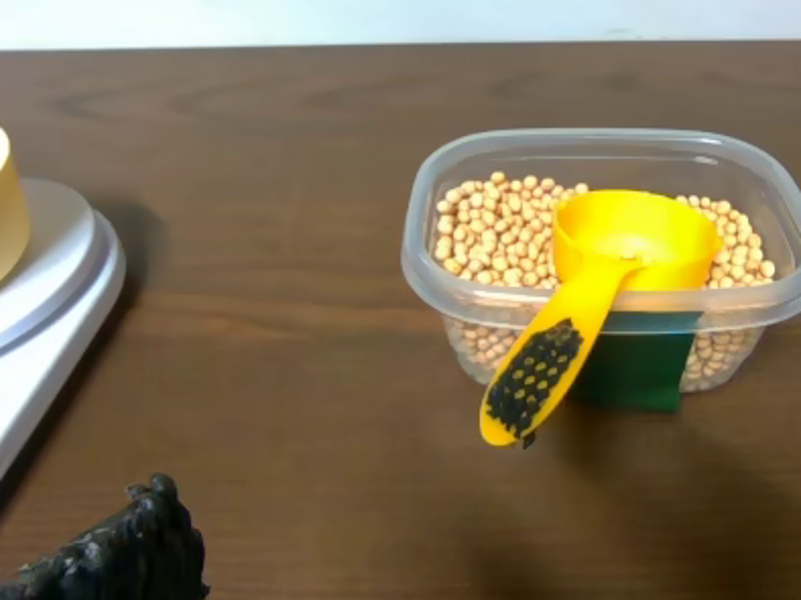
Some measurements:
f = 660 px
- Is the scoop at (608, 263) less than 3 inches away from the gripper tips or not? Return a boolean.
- False
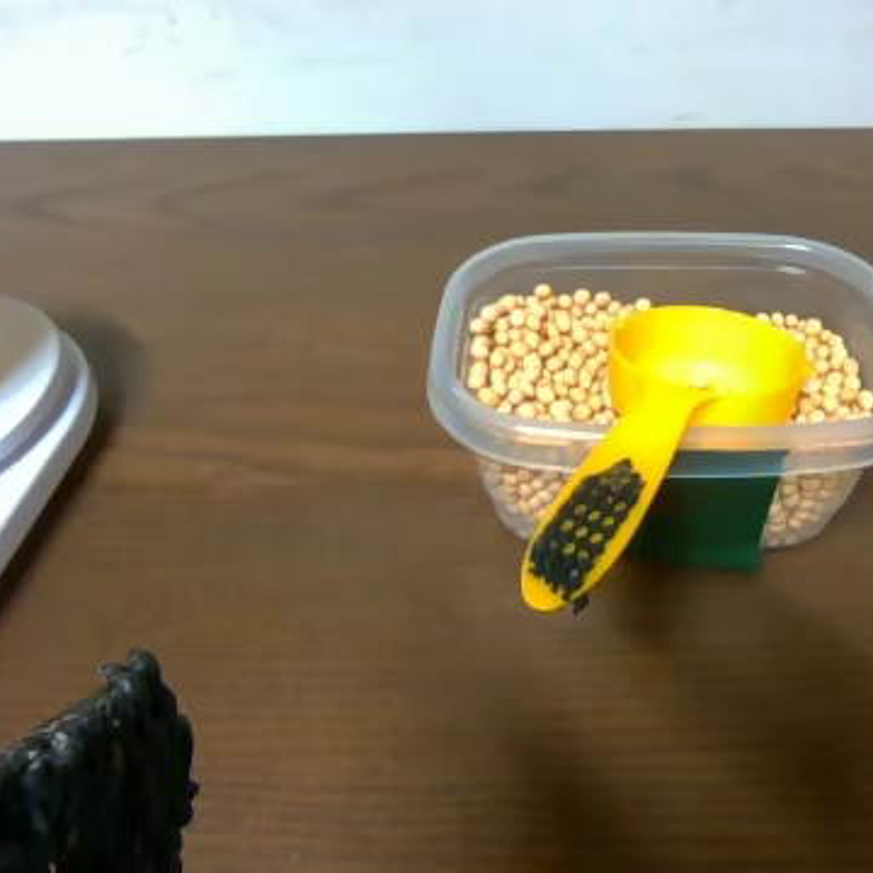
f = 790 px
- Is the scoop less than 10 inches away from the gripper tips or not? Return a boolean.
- True
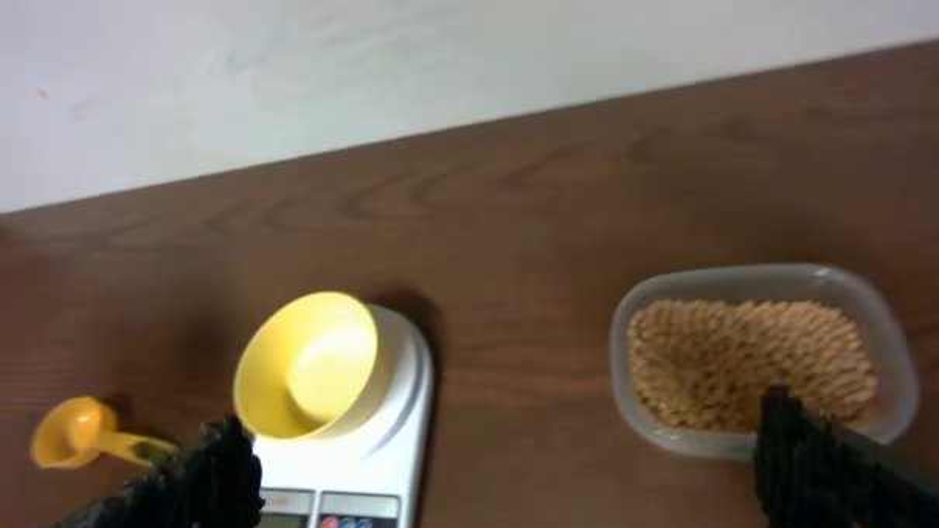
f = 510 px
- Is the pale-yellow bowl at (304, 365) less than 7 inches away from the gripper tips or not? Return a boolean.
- False
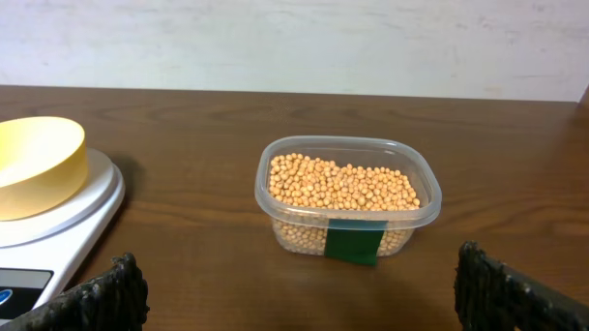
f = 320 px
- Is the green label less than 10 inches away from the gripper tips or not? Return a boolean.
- True
